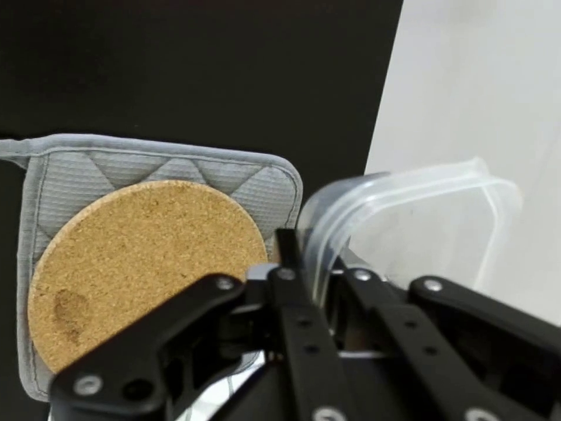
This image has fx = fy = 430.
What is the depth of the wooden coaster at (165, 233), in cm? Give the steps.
Actual span ≈ 16.1 cm
Edges: (28, 310), (239, 205)
Span in pixels = √((239 - 28)² + (310 - 205)²) = 236 px
Depth = focal length · actual span / span in pixels = 430 · 16.1 / 236 = 29.3 cm
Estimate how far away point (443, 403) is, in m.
0.07
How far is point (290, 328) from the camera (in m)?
0.10
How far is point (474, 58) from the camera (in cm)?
38.2
